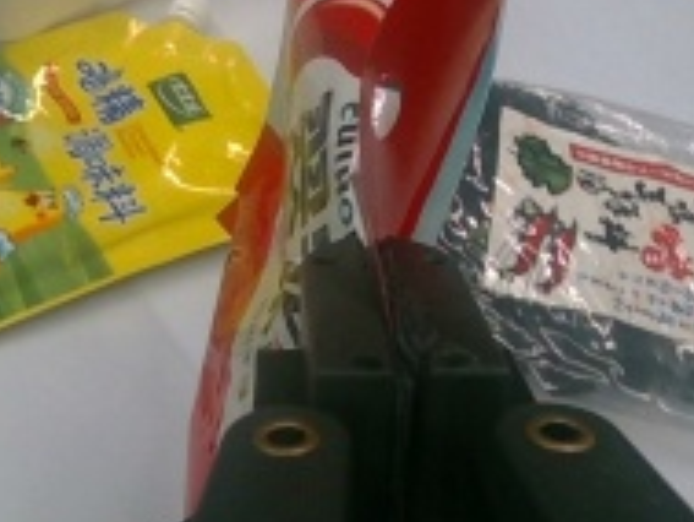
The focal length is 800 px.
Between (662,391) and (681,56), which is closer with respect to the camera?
(662,391)

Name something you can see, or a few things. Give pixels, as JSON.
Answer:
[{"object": "glossy red pouch", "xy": [391, 38]}]

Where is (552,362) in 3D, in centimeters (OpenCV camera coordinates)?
(7.8, 3.8, 30.8)

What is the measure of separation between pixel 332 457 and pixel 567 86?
1.297ft

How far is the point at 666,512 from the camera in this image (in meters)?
0.061

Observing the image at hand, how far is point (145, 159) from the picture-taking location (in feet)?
1.099

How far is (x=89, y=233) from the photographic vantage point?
0.313 meters

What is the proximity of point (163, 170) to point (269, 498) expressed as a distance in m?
0.286

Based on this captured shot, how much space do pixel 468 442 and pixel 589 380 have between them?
0.244m

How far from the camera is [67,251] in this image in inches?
12.16

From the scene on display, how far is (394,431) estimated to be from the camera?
0.077 metres

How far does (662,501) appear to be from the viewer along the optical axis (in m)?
0.062

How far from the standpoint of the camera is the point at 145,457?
28.8 cm

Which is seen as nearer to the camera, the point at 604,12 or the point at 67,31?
the point at 67,31

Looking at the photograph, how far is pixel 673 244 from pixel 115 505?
246 millimetres

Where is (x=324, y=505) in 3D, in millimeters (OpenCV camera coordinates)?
(-2, 18, 61)

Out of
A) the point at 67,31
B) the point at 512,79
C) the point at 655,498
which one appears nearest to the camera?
the point at 655,498

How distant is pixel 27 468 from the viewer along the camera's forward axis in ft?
0.913
